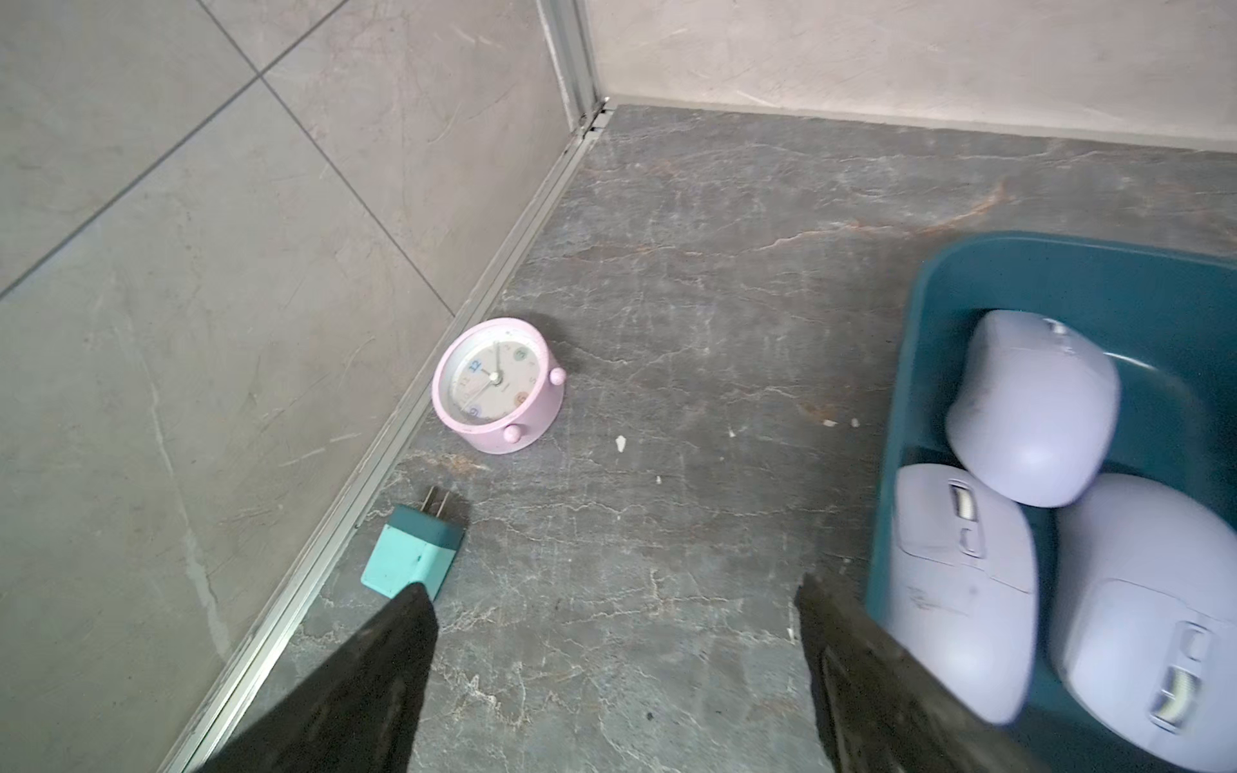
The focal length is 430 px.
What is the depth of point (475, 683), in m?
0.238
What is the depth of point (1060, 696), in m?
0.187
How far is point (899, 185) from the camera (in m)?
0.338
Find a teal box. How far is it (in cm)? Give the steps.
Location: (419, 540)
Edge pixels: (377, 541), (446, 572)
Size in the image = √((446 − 377)² + (572 − 541)²) = 76 px
Physical size ≈ 4.5 cm
Depth = focal length × physical size / size in the image = 430 × 4.5 / 76 = 25.5 cm
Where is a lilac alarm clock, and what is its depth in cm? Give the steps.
Location: (500, 377)
Edge pixels: (454, 341), (544, 431)
Size in the image = √((544 − 454)² + (431 − 341)²) = 127 px
Physical size ≈ 9.1 cm
Depth = focal length × physical size / size in the image = 430 × 9.1 / 127 = 30.8 cm
